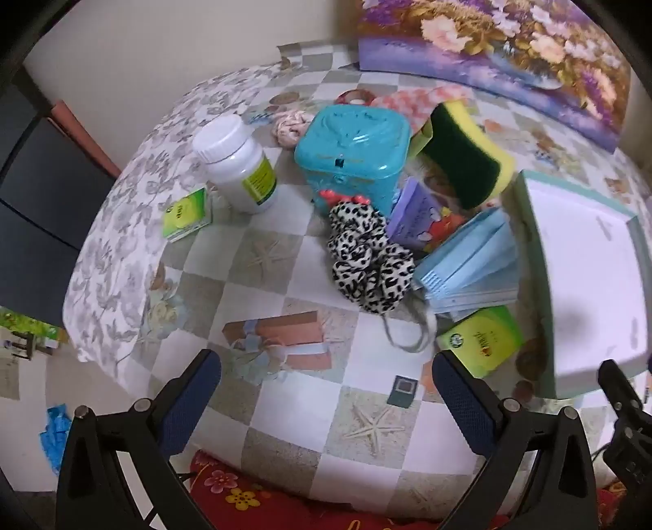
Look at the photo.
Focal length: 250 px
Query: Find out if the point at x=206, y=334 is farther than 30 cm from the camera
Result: nope
